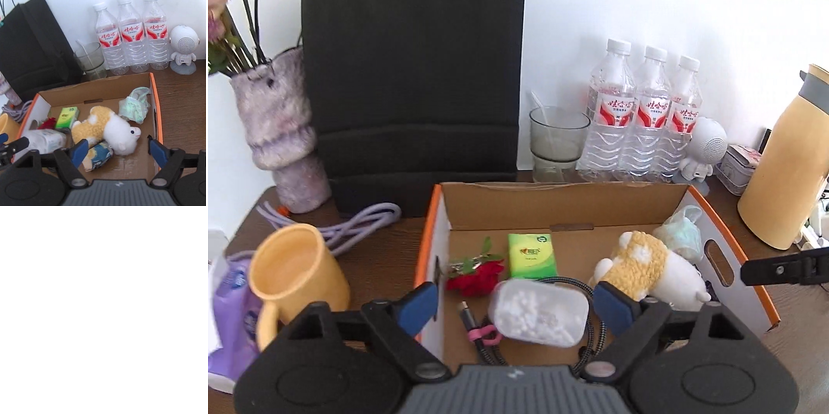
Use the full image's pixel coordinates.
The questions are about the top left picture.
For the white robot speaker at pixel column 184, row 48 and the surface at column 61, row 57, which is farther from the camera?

the surface at column 61, row 57

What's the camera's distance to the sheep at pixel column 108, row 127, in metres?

0.256 metres

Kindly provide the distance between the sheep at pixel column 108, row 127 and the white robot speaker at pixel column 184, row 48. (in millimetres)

276 millimetres

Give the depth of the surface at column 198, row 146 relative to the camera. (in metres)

0.211 metres

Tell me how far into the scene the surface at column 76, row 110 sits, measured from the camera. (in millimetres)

362 millimetres

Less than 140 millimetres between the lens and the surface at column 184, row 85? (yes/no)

no

